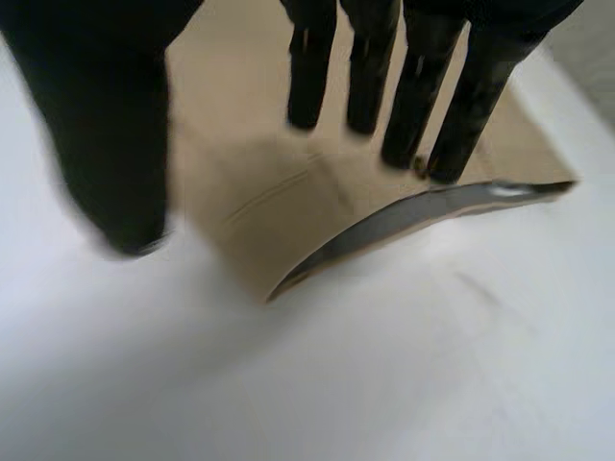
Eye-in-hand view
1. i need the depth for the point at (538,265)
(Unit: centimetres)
31.5 centimetres.
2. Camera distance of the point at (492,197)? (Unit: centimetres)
31.7 centimetres.
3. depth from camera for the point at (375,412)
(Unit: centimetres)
19.4 centimetres.
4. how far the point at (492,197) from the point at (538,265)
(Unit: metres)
0.069 metres.
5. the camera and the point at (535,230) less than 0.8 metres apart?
Yes.
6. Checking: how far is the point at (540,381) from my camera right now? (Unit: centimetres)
25.2 centimetres.
